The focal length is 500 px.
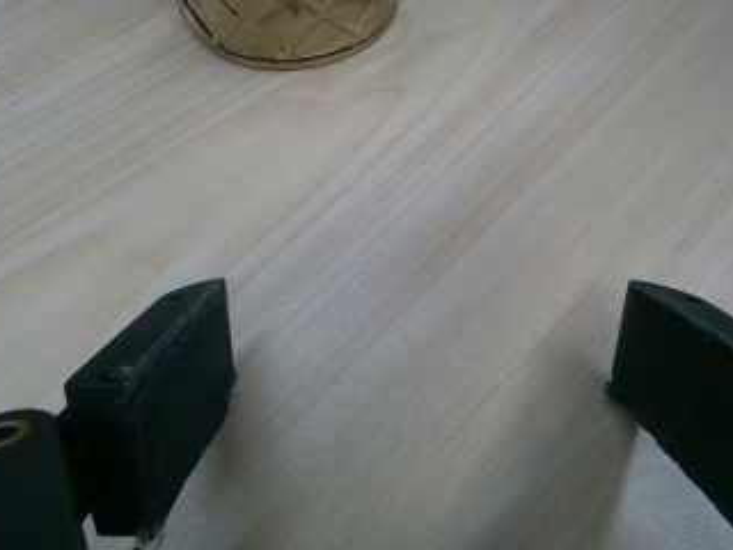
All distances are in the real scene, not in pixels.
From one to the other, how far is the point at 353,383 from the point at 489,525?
3.7cm

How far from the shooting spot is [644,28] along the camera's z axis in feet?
0.52

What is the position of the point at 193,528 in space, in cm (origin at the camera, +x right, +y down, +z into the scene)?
(-3.2, 4.7, 9.3)

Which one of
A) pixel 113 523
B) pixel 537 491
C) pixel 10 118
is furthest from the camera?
pixel 10 118

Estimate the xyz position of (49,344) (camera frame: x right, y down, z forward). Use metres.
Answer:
(-0.070, 0.015, 0.111)

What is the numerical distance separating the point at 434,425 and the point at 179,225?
0.08m

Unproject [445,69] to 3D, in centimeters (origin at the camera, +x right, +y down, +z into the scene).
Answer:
(2.4, -6.2, 15.0)

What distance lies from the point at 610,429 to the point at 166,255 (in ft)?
0.35

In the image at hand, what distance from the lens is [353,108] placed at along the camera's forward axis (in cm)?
14.3

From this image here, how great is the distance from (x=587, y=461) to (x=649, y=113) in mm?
101

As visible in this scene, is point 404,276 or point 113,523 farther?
point 404,276

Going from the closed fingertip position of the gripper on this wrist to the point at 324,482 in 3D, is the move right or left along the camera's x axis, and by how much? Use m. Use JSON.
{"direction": "left", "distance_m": 0.021}

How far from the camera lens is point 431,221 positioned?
124 millimetres

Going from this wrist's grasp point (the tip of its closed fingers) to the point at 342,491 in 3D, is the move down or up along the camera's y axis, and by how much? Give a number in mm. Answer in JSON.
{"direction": "down", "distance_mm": 34}

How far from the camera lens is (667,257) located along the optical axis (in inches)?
4.61

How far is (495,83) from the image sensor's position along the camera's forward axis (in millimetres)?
146

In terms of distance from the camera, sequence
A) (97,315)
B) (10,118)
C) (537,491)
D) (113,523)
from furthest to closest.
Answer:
(10,118), (97,315), (537,491), (113,523)

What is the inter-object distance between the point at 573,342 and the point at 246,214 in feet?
0.28

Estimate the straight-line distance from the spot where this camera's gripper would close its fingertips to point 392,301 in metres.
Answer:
0.007

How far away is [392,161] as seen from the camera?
0.437 ft

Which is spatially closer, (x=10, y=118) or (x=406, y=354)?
(x=406, y=354)

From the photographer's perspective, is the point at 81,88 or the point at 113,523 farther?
the point at 81,88

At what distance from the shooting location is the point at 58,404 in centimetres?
10.5

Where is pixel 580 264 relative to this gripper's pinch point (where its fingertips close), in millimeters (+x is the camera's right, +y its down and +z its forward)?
(38, -10, 4)

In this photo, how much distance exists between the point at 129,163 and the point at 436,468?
0.11 m

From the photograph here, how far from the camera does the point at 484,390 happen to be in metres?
0.10

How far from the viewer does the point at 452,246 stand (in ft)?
0.39
